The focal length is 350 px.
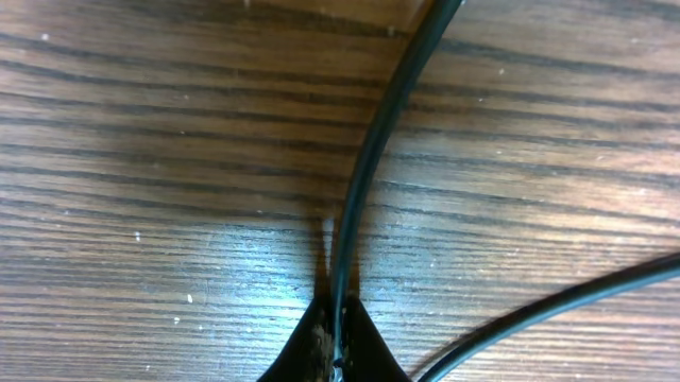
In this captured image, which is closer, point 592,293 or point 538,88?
point 538,88

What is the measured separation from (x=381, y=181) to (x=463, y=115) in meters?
0.02

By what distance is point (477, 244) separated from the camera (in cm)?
8.5

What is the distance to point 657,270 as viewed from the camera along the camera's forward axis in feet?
0.29

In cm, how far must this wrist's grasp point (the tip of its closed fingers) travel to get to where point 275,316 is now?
1.8

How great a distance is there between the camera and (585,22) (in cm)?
5.9

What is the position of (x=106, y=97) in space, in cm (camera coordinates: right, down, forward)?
(-4.4, -1.8, 6.4)

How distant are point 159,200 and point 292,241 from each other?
31 mm

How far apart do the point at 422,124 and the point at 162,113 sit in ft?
0.17

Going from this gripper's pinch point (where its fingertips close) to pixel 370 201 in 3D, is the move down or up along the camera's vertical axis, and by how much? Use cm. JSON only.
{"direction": "up", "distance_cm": 3.2}

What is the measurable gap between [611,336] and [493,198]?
72 millimetres

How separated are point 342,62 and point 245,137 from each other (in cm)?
2.4

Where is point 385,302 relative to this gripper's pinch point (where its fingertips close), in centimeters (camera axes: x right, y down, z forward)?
(1.3, -0.3, 0.0)

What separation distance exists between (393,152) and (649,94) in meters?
0.05

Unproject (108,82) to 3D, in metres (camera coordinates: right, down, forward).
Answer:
(-0.043, -0.020, 0.063)

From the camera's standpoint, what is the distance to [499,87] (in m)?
0.06

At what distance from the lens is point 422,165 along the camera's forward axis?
73 mm

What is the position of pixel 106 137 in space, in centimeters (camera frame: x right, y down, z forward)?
(-4.7, -1.1, 6.9)

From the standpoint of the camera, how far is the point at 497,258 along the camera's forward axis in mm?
88

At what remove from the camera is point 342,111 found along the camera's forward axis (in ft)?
0.22

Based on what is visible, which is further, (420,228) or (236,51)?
(420,228)

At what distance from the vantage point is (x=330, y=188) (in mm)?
76

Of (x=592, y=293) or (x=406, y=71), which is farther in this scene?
(x=592, y=293)

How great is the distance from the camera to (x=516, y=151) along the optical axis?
72mm

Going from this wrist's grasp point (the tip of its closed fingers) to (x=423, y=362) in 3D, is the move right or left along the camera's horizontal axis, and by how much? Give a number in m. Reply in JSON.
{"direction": "right", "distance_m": 0.028}
